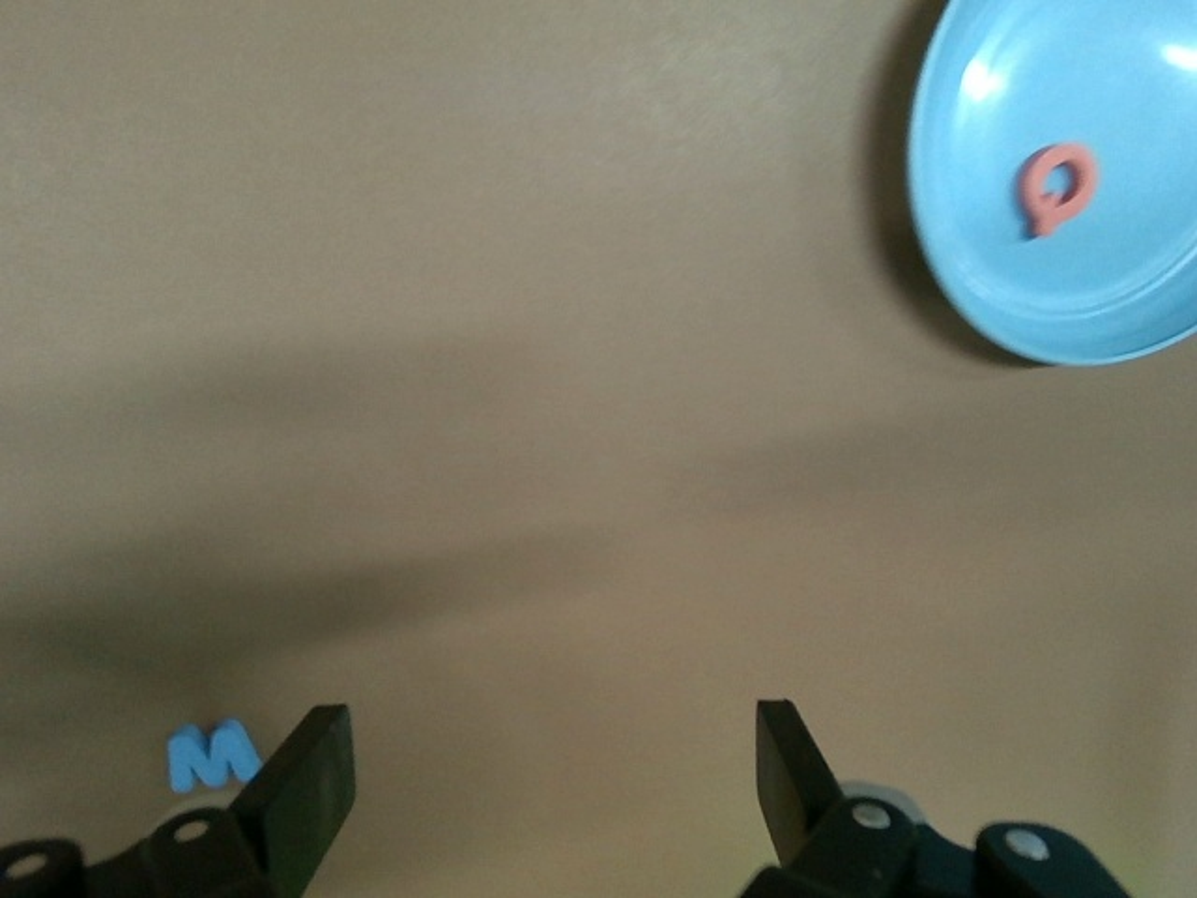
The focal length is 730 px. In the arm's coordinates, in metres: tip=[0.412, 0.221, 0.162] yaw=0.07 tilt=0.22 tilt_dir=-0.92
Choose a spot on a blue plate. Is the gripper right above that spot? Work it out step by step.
Blue plate: at (1104, 281)
Spot straight below the gripper: (528, 475)
Offset right in the image ≈ 0.268 m
Offset up in the image ≈ 0.079 m
Image right, in the arm's axes = (cos(yaw), sin(yaw)) = (cos(0.07), sin(0.07)) = (0.998, 0.070)
Image up, in the arm's axes = (-sin(yaw), cos(yaw)) = (-0.070, 0.998)
Move = offset right × image right + offset up × image up = 0.268 × (0.998, 0.070) + 0.079 × (-0.070, 0.998) = (0.262, 0.098) m
Goal = tip + move = (0.412, 0.221) + (0.262, 0.098) = (0.674, 0.319) m
Distance to move = √(0.262² + 0.098²) = 0.280 m
Lined up (within 0.02 m)? 0.280 ≥ 0.02, so no
